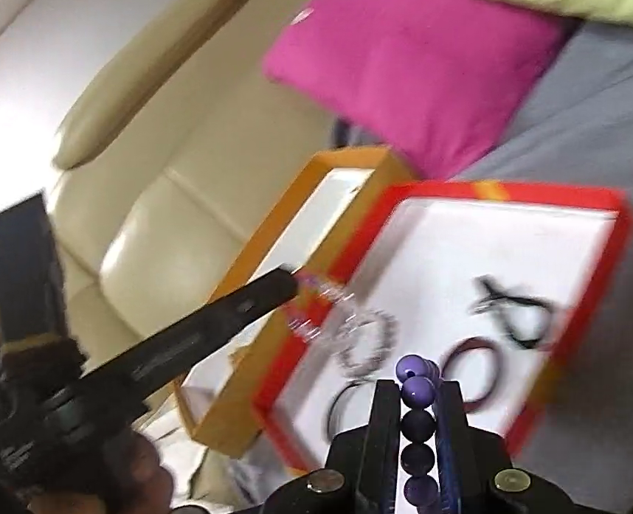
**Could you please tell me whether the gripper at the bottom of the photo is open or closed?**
The gripper is nearly closed, with its jaws holding a string of purple and dark beads.

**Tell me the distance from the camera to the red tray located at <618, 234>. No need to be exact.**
22 cm

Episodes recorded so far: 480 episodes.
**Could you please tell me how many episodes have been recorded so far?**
So far, 480 episodes have been recorded.

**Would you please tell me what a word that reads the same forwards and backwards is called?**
A palindrome.

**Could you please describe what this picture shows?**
A gripper holds a beaded string above a red-rimmed white tray with bracelet-like loops in it, while a second gripper holds a clear and pink beaded loop near a yellow-orange box, with a beige padded seat and a bright pink cushion behind.

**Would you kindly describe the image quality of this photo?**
The photo is somewhat blurry, with a bright, washed-out area at the upper left.

